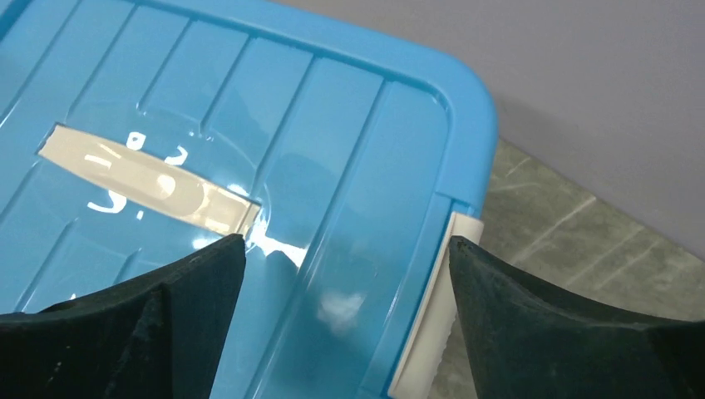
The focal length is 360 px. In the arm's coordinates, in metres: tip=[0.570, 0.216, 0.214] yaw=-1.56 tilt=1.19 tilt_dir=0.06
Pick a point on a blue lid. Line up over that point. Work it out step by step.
Blue lid: pixel (322, 115)
Where the gripper would land: (351, 250)
Offset right in the picture ≈ -0.015 m
Offset up in the picture ≈ 0.070 m
Picture right, in the arm's axes = (cos(yaw), sin(yaw)) = (cos(-1.56), sin(-1.56)) = (0.011, -1.000)
Picture up, in the arm's axes = (-sin(yaw), cos(yaw)) = (1.000, 0.011)
Move = offset right · picture right + offset up · picture up = -0.015 · (0.011, -1.000) + 0.070 · (1.000, 0.011) = (0.070, 0.016) m
Goal = tip + move = (0.570, 0.216) + (0.070, 0.016) = (0.640, 0.232) m
Distance to move = √(0.070² + 0.016²) = 0.072 m
Already lined up (within 0.02 m)? 0.072 ≥ 0.02, so no
